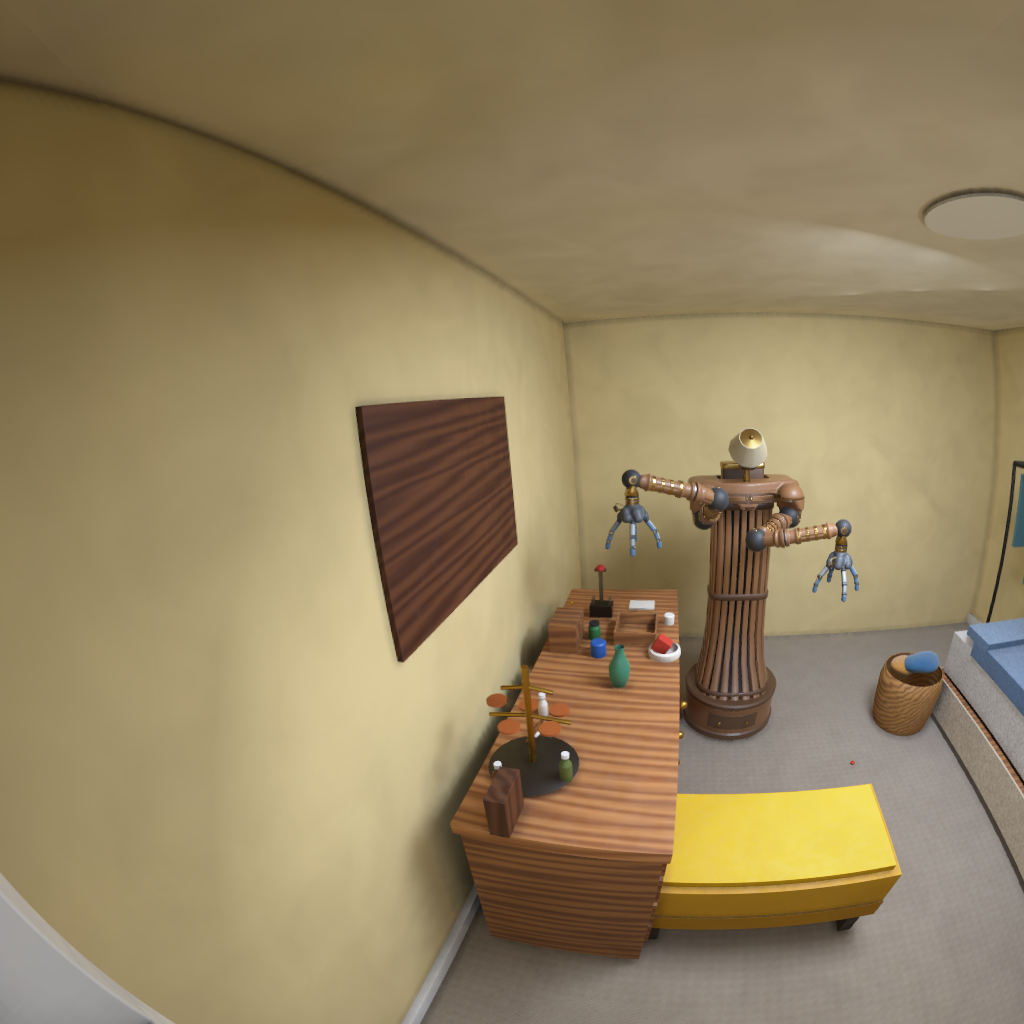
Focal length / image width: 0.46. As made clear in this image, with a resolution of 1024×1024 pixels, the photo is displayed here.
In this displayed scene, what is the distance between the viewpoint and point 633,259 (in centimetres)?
176.2

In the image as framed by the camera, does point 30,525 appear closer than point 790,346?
Yes

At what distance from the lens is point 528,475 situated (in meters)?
2.43

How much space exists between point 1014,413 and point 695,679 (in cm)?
341.1

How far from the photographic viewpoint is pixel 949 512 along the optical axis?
2714 mm

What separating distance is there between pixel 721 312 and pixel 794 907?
138.62 inches

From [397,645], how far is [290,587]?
1.397ft

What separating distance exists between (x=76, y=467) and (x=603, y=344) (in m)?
3.40

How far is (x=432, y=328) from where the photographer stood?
4.675 feet

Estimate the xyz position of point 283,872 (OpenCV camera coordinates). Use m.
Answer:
(-0.478, 0.754, 0.697)

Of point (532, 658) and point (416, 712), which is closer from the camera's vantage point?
point (416, 712)

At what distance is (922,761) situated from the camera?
5.581 feet

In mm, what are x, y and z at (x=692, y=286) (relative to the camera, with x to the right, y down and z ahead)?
(987, -1233, 2238)

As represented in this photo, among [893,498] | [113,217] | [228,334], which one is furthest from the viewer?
[893,498]

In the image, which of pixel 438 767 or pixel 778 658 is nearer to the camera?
pixel 438 767

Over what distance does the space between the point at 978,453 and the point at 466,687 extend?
4287 mm

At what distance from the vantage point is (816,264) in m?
1.61

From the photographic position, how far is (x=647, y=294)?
2460mm

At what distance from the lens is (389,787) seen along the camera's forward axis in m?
1.11

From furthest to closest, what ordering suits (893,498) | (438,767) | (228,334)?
(893,498), (438,767), (228,334)

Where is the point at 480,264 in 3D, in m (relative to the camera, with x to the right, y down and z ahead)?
(-0.129, -1.010, 1.734)

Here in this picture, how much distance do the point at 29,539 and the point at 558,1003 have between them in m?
2.05

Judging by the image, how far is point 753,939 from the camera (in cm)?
114.0
